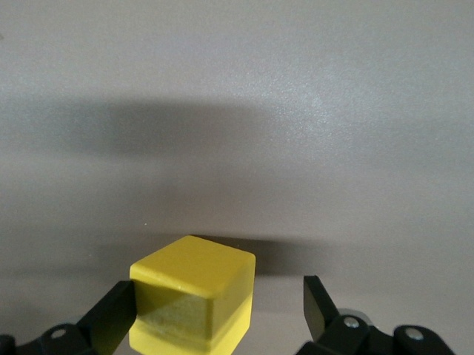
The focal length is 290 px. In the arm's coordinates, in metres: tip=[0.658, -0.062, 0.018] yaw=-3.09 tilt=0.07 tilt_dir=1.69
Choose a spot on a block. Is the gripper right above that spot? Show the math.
Block: at (194, 299)
Where the gripper would land: (220, 282)
Gap right in the image ≈ -0.009 m
Gap up in the image ≈ 0.012 m (as if seen from straight overhead; perspective puts the point's pixel below the landing spot)
Image right, in the arm's axes = (cos(yaw), sin(yaw)) = (cos(-3.09), sin(-3.09)) = (-0.999, -0.052)
Image up, in the arm's axes = (-sin(yaw), cos(yaw)) = (0.052, -0.999)
Move = gap right * image right + gap up * image up = -0.009 * (-0.999, -0.052) + 0.012 * (0.052, -0.999) = (0.010, -0.012) m
Target = tip + move = (0.658, -0.062) + (0.010, -0.012) = (0.668, -0.074) m
Distance to move = sqrt(0.010^2 + (-0.012)^2) = 0.016 m
Lined up (within 0.02 m)? 0.016 < 0.02, so yes
